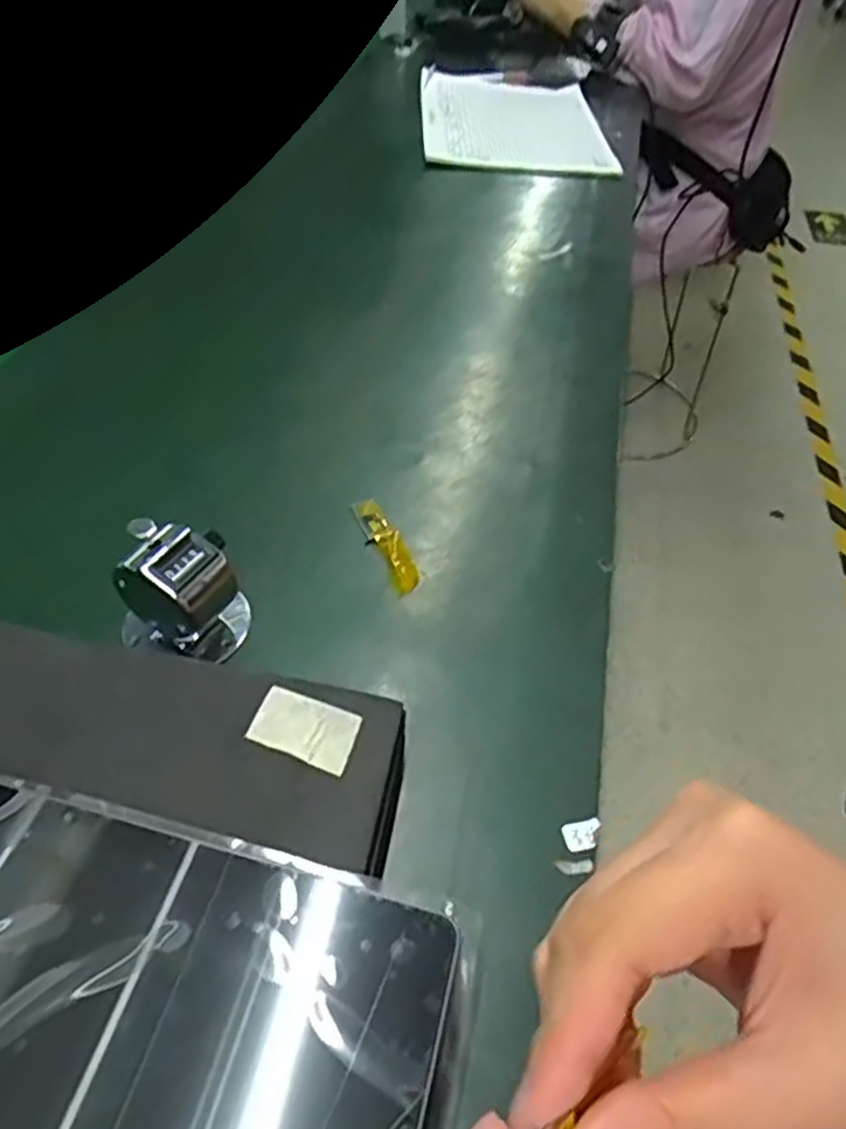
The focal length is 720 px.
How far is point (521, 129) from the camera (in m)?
0.817
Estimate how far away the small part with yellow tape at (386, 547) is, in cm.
37.1
